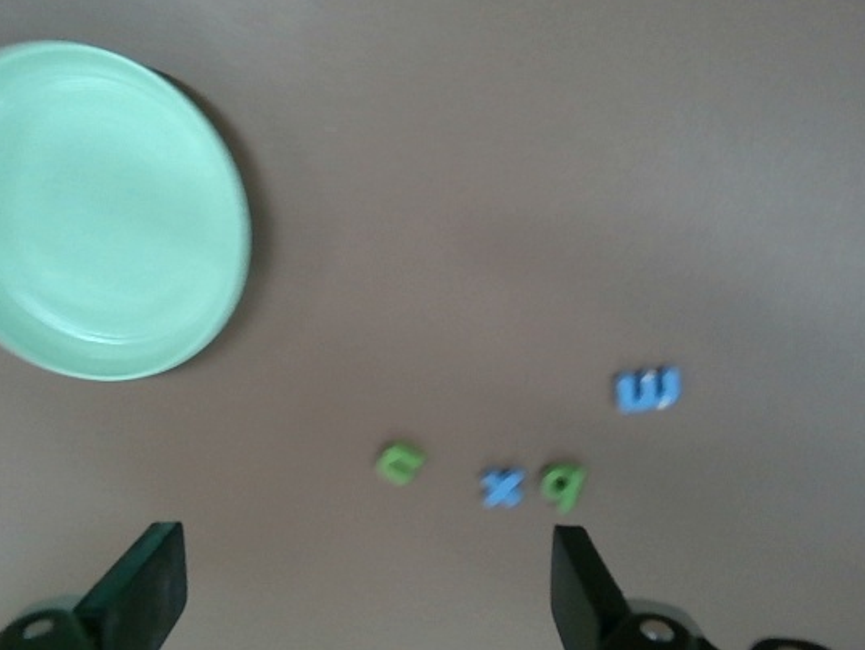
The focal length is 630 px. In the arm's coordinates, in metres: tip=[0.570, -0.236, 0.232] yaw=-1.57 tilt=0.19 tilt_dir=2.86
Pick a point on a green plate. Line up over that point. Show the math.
Green plate: at (82, 211)
Spot straight below the gripper: (411, 317)
Error right in the image ≈ -0.204 m
Error up in the image ≈ 0.070 m
Image right, in the arm's axes = (cos(yaw), sin(yaw)) = (cos(-1.57), sin(-1.57)) = (0.001, -1.000)
Image up, in the arm's axes = (-sin(yaw), cos(yaw)) = (1.000, 0.001)
Move = error right × image right + error up × image up = -0.204 × (0.001, -1.000) + 0.070 × (1.000, 0.001) = (0.070, 0.204) m
Goal = tip + move = (0.570, -0.236) + (0.070, 0.204) = (0.640, -0.032) m
Length of the move = √(0.070² + 0.204²) = 0.216 m
Lined up to begin with (within 0.02 m)? 0.216 ≥ 0.02, so no
